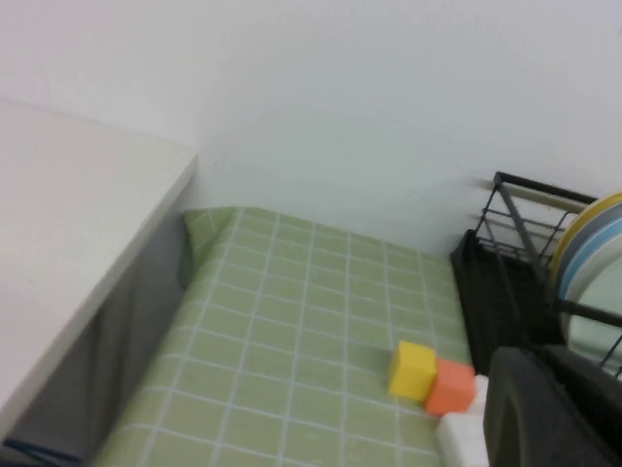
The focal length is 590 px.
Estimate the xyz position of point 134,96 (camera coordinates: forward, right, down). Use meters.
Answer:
(0.781, -0.228, -0.192)

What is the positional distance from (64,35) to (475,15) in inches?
19.97

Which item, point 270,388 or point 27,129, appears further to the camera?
point 27,129

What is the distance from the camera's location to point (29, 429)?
106.4cm

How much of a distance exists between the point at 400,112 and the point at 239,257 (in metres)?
0.276

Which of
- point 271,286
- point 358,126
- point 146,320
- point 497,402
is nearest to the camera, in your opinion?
point 497,402

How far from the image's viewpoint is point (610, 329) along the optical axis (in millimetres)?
586

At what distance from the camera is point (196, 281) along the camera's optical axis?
66.4 centimetres

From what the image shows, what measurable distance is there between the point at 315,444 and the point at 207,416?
9.1 centimetres

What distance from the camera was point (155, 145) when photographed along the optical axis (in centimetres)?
84.2

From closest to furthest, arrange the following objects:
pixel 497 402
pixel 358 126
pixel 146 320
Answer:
1. pixel 497 402
2. pixel 358 126
3. pixel 146 320

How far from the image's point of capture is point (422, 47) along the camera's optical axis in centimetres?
71.0

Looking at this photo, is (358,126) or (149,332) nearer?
(358,126)

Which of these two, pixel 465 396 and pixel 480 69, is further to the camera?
pixel 480 69

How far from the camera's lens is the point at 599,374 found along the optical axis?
98mm

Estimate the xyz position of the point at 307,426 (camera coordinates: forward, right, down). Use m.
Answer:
(0.500, 0.000, 0.157)

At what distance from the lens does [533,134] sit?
0.750 metres

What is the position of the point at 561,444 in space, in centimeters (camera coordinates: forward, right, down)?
(7.7, 3.3, 2.6)

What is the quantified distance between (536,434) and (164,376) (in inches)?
18.40

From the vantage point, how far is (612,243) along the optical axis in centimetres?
59.4

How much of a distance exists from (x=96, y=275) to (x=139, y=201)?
0.531 ft

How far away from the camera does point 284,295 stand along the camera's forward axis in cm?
66.6

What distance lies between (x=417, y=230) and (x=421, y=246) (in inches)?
1.10
